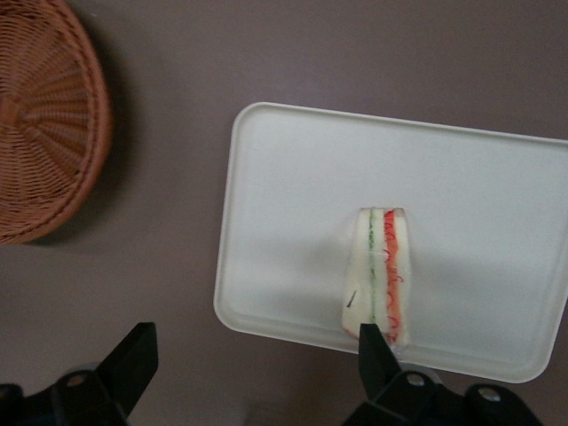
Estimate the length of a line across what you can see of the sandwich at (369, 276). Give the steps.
True span ≈ 6.9 cm
Opposite edges: (346, 275), (410, 278)
Span in pixels = √((410 - 346)² + (278 - 275)²) = 64 px
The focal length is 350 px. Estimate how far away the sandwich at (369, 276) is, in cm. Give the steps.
Distance = focal length × true span / span in pixels = 350 × 6.9 / 64 = 37.7 cm
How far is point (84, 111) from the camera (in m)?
0.384
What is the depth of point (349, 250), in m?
0.387
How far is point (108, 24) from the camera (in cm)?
38.3
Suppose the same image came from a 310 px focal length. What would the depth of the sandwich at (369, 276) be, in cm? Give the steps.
Distance = focal length × true span / span in pixels = 310 × 6.9 / 64 = 33.4 cm
